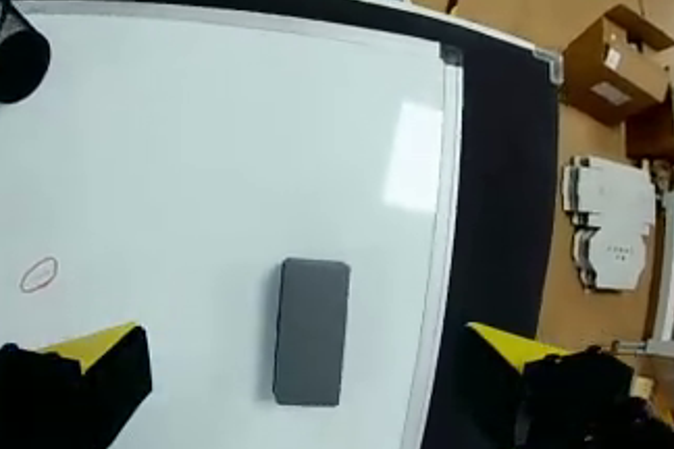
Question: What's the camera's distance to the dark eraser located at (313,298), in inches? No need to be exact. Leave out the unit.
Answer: 12

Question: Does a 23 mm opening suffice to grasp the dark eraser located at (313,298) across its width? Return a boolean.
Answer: False

